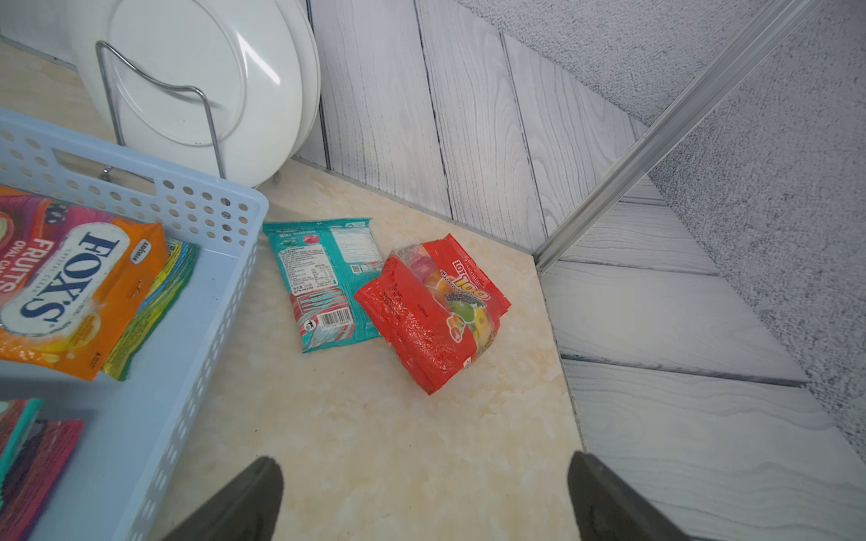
**Should you shift left or right to be lined up with the teal candy bag at column 329, row 260? Answer in a sentence.**
It's left for the teal candy bag at column 329, row 260.

**I need the distance between the fingertips and the red candy bag at column 434, row 305. Answer in a sentence.**
It's 23.3 cm.

**What left-right and up-down translation of the end effector aligns it with the orange candy bag at column 82, row 260, leaving depth alone? Reply in plain English.**
25.9 cm left and 0.5 cm up to line up with the orange candy bag at column 82, row 260.

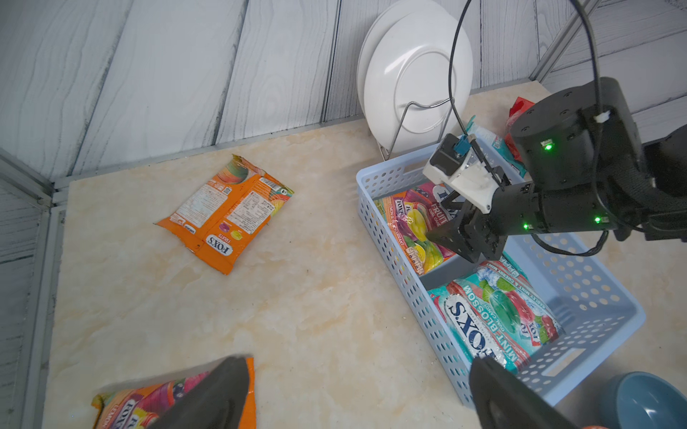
**Should you shift left or right to be lined up with the light blue basket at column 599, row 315? Answer in a sentence.**
It's right for the light blue basket.

**I need the distance between the fingertips and the orange candy bag at column 225, row 213. Answer in a sentence.**
It's 34.4 cm.

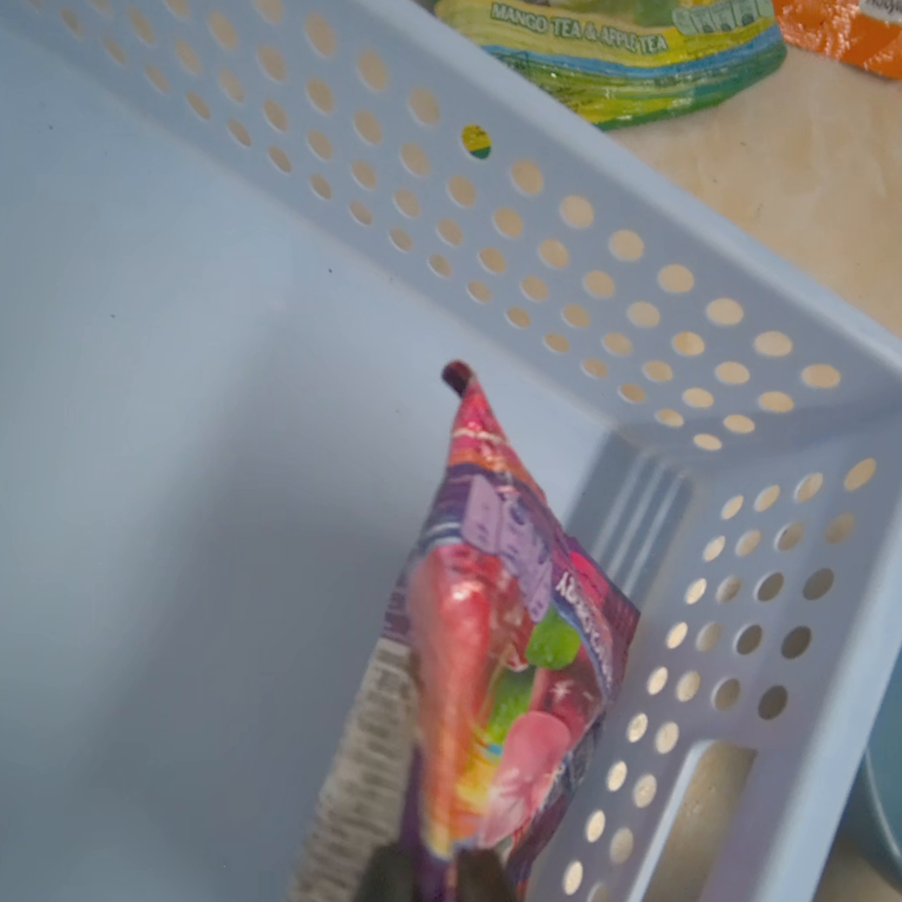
**Should you shift left or right to be lined up with the basket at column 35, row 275? Answer in a sentence.**
It's left for the basket.

**I need the distance between the fingertips and the orange bag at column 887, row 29. Answer in a sentence.**
It's 34.4 cm.

